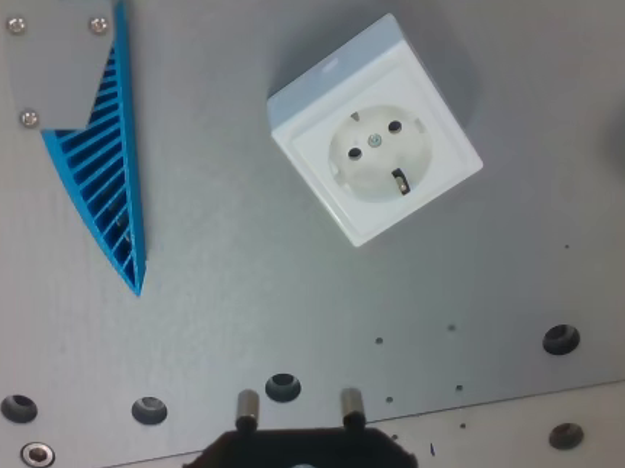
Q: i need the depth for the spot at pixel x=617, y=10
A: Somewhere near 0.375m.
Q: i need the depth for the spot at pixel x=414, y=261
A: Somewhere near 0.415m.
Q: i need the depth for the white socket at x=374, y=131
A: Somewhere near 0.353m.
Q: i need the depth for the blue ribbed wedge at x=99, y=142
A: Somewhere near 0.354m.
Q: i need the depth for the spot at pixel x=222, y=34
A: Somewhere near 0.367m.
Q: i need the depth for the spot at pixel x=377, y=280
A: Somewhere near 0.417m.
